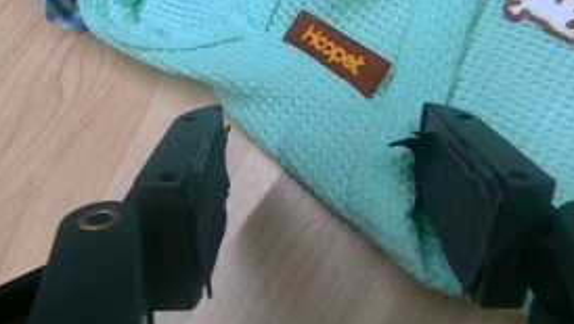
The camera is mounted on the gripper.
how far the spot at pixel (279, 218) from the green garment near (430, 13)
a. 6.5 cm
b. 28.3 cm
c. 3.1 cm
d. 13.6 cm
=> a
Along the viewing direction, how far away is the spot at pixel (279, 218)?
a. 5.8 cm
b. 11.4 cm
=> b
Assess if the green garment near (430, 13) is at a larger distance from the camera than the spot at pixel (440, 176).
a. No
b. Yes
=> b
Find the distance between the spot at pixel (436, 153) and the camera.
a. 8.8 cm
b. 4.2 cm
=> a
